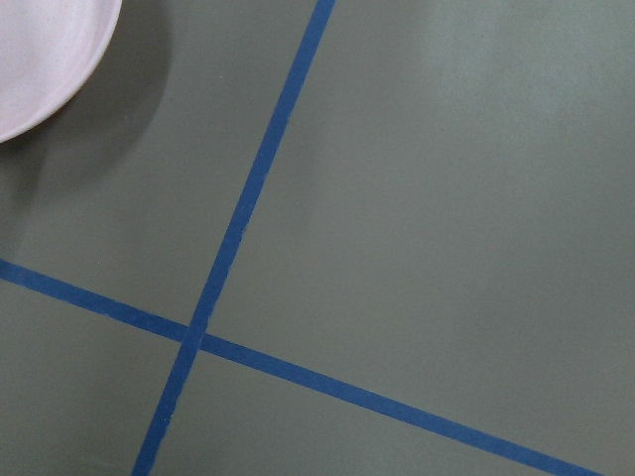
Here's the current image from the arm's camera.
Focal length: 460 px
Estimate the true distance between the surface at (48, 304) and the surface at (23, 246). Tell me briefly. About 3.5 cm, straight-line.
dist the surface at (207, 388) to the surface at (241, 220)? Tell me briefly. About 9.8 cm, straight-line.
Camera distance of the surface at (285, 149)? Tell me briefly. 26.9 cm, roughly.
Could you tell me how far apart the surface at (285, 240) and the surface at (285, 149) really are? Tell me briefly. Roughly 5.3 cm in a straight line.
